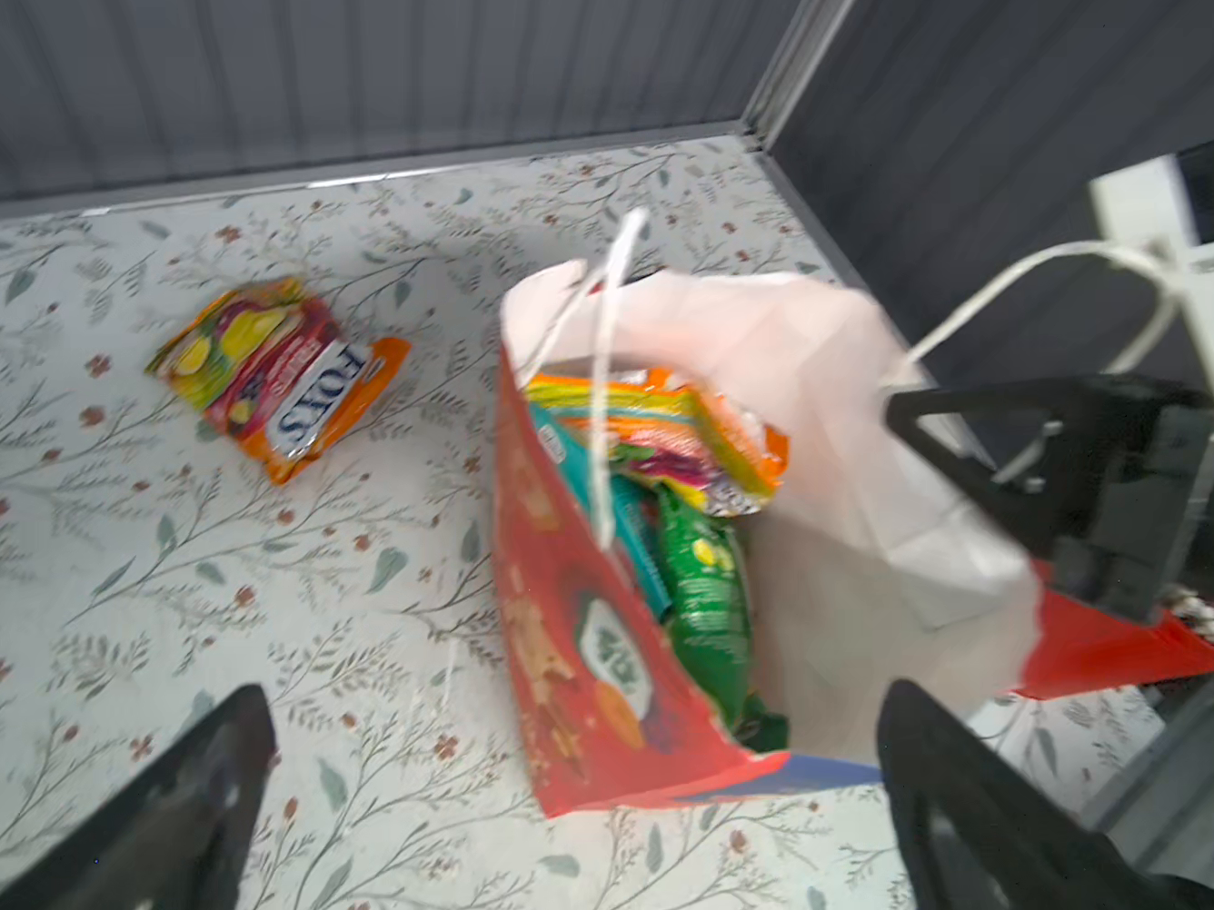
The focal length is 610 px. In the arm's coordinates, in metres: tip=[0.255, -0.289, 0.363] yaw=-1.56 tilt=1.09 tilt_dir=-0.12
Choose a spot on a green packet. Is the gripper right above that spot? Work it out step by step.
Green packet: pixel (696, 541)
Going straight down, the gripper lands at: (433, 804)
Gap right in the picture ≈ 0.100 m
Gap up in the picture ≈ 0.092 m
Picture right, in the arm's axes = (cos(yaw), sin(yaw)) = (cos(-1.56), sin(-1.56)) = (0.011, -1.000)
Picture up, in the arm's axes = (-sin(yaw), cos(yaw)) = (1.000, 0.011)
Move = gap right × picture right + gap up × picture up = 0.100 × (0.011, -1.000) + 0.092 × (1.000, 0.011) = (0.093, -0.099) m
Goal = tip + move = (0.255, -0.289) + (0.093, -0.099) = (0.348, -0.388) m
Distance to move = √(0.093² + (-0.099)²) = 0.136 m
Lined up (within 0.02 m)? 0.136 ≥ 0.02, so no
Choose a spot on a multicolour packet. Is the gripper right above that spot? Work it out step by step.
Multicolour packet: pixel (266, 367)
Going straight down, the gripper lands at: (433, 804)
Gap right in the picture ≈ -0.151 m
Gap up in the picture ≈ 0.247 m
Picture right, in the arm's axes = (cos(yaw), sin(yaw)) = (cos(-1.56), sin(-1.56)) = (0.011, -1.000)
Picture up, in the arm's axes = (-sin(yaw), cos(yaw)) = (1.000, 0.011)
Move = gap right × picture right + gap up × picture up = -0.151 × (0.011, -1.000) + 0.247 × (1.000, 0.011) = (0.245, 0.154) m
Goal = tip + move = (0.255, -0.289) + (0.245, 0.154) = (0.500, -0.135) m
Distance to move = √(0.245² + 0.154²) = 0.289 m
Lined up (within 0.02 m)? 0.289 ≥ 0.02, so no
